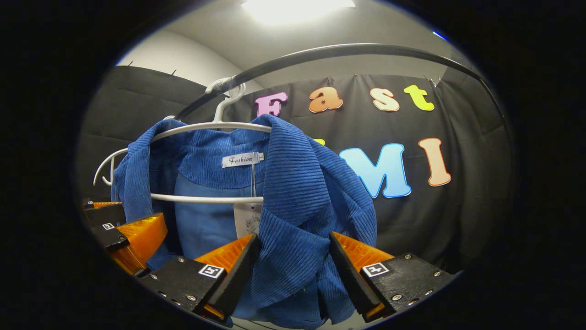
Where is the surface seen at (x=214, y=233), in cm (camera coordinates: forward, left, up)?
(14.9, 10.1, -9.4)

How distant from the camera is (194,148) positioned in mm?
161

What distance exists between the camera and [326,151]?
177 millimetres

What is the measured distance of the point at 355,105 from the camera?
29.71 inches

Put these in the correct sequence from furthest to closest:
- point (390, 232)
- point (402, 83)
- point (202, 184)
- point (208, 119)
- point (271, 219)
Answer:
point (208, 119), point (402, 83), point (390, 232), point (202, 184), point (271, 219)

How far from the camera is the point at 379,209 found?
594 mm

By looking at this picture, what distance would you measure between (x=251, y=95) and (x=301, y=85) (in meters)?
0.425

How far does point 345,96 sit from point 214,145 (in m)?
0.898

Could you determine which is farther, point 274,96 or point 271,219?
point 274,96

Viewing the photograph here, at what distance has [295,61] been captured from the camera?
4.84 inches

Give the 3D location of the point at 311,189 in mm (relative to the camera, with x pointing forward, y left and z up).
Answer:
(137, -17, -22)

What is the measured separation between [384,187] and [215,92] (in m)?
0.745

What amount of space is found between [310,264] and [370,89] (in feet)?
3.443

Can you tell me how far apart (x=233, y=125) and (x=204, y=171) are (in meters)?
0.074

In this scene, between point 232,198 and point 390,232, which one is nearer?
point 232,198

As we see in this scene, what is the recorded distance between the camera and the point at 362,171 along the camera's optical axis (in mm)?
678

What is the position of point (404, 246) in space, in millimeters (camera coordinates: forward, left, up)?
(477, -548, -440)

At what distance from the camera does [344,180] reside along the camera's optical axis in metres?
0.172

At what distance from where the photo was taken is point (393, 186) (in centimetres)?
59.4

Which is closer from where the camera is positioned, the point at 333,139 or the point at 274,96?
the point at 333,139

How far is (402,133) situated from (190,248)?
3.043 ft

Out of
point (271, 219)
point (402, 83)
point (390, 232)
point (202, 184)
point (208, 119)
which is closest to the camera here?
point (271, 219)

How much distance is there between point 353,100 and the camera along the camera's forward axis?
2.511 ft
